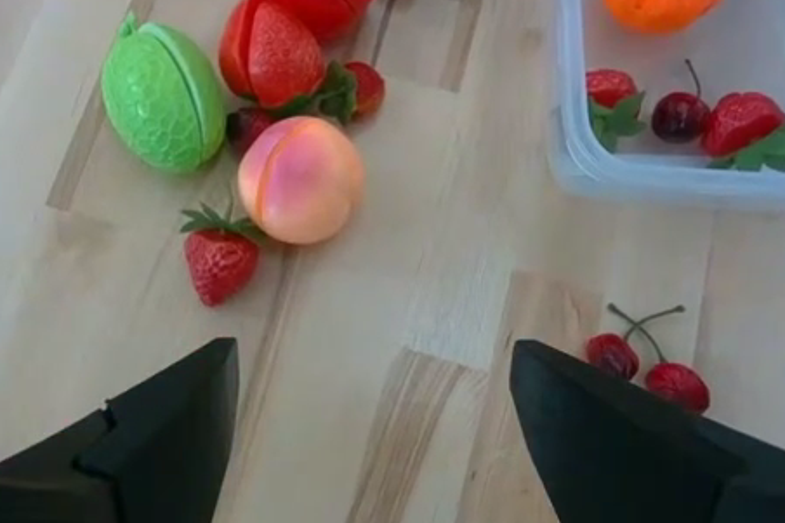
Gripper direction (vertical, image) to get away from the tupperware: down.
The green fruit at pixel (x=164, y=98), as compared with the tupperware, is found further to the left in the image.
